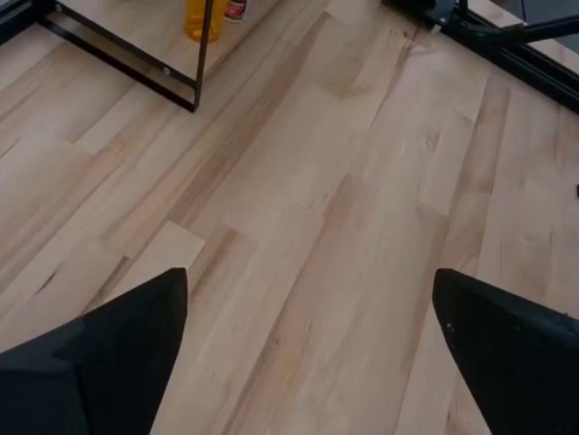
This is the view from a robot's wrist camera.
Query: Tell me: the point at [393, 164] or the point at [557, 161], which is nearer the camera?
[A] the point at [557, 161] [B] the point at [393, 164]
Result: B
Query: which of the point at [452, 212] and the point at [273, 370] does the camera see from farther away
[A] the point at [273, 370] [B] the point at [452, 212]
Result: B
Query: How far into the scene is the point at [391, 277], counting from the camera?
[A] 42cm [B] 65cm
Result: A
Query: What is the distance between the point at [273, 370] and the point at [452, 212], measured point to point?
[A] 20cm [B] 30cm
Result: B
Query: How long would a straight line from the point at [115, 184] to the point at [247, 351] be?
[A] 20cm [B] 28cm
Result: A
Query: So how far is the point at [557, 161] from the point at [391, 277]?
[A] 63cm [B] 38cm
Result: B
